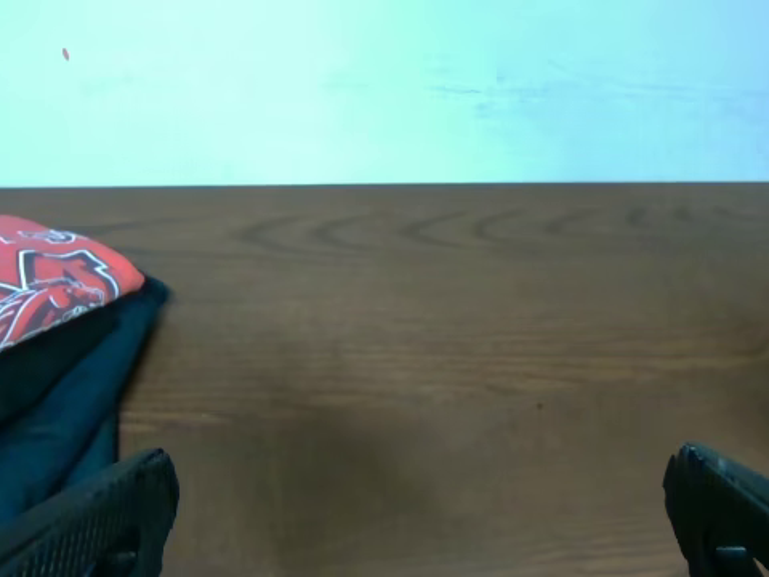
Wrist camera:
lateral correction for the fabric located at <8, 274>: left
the fabric located at <8, 274> forward separation from the fingertips along the gripper's pointing direction: 0.265 meters
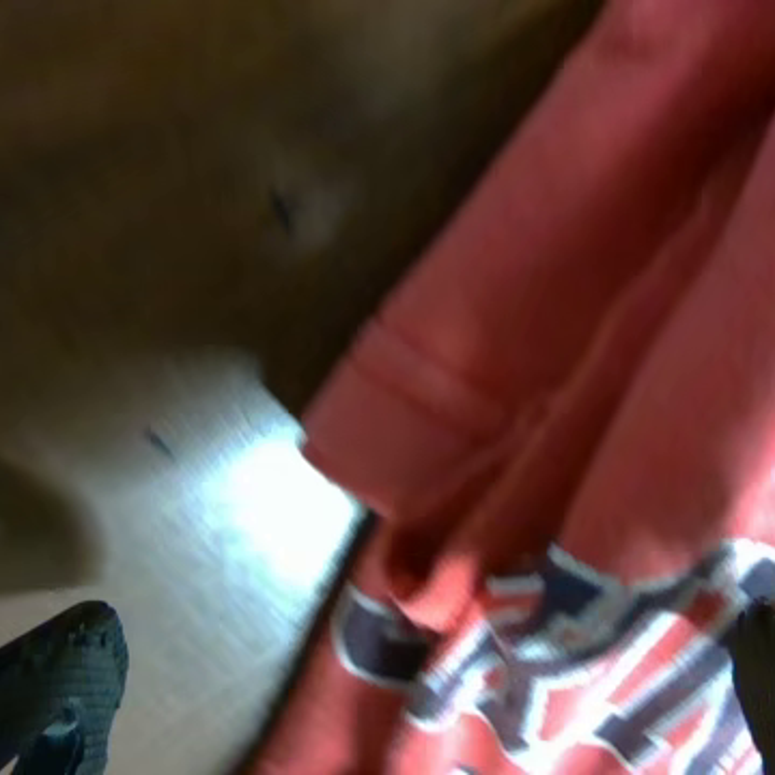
lateral correction for the fabric located at <720, 386>: right
the fabric located at <720, 386> forward separation from the fingertips along the gripper's pointing direction: 0.013 meters
